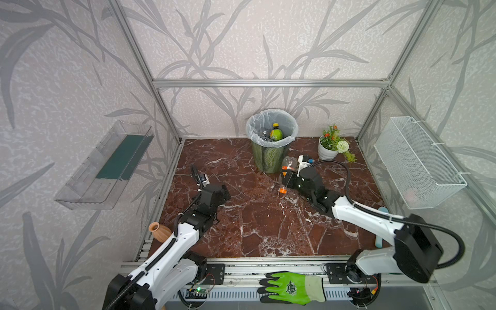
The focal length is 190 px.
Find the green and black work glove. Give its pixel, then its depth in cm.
(286, 287), 70.8 cm
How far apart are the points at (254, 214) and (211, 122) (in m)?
0.617
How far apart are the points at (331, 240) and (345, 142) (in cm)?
48.7
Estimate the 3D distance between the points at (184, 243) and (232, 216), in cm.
40.3
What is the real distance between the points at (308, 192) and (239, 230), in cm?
38.9
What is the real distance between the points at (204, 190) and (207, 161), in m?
0.522
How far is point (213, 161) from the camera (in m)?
1.120
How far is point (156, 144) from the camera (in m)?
1.043
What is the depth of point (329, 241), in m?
0.838
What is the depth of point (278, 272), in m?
0.776
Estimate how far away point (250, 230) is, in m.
0.864
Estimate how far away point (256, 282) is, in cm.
74.2
